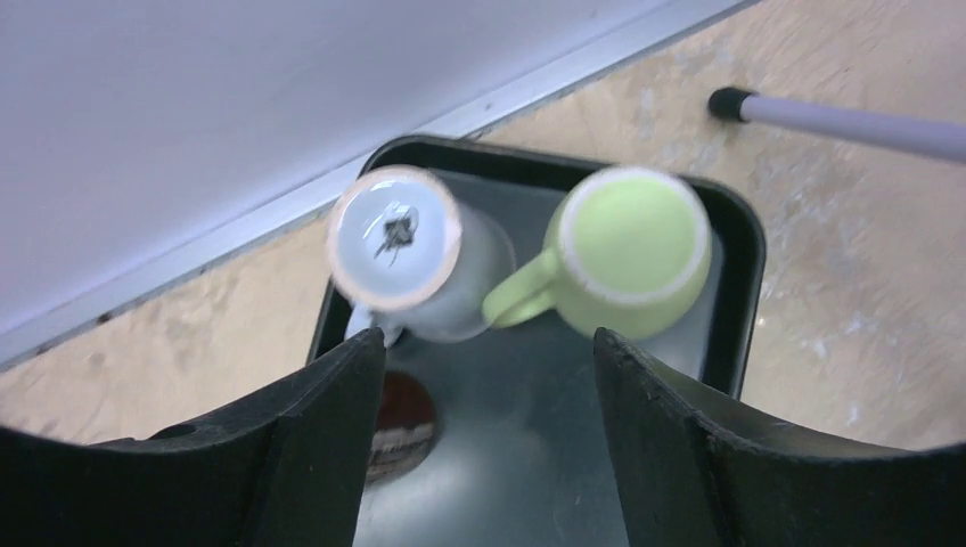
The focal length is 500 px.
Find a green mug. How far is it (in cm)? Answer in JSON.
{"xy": [633, 251], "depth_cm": 19.6}
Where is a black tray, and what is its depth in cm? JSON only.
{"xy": [736, 274], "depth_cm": 27.7}
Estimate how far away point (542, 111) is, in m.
0.320
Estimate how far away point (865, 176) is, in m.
0.277
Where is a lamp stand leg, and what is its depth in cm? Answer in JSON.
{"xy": [842, 121], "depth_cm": 21.9}
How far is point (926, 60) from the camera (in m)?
0.280
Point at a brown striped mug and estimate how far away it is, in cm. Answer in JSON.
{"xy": [400, 439], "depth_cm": 25.7}
